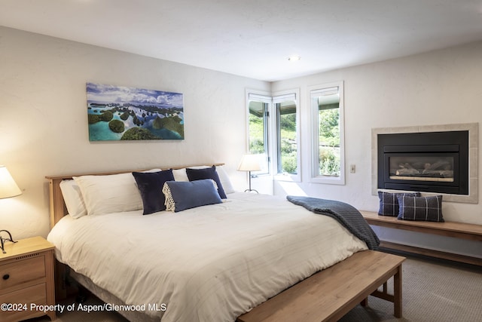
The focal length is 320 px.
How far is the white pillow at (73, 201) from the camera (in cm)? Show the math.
Edge pixels: (66, 179), (78, 218)
Physical size ~ 37.3 cm
Size in pixels = sqrt((78 - 66)**2 + (218 - 179)**2) = 41 px
Distance = focal length * physical size / size in pixels = 320 * 37.3 / 41 = 291.1 cm
